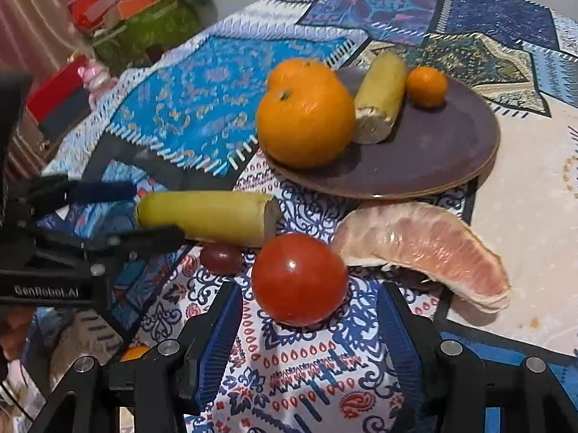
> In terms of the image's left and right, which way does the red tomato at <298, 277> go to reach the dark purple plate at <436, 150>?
Right
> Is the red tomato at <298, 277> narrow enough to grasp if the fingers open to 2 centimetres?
No
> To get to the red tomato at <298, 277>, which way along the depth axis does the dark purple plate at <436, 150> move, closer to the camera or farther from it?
Closer
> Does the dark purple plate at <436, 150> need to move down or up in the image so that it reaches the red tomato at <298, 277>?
Down
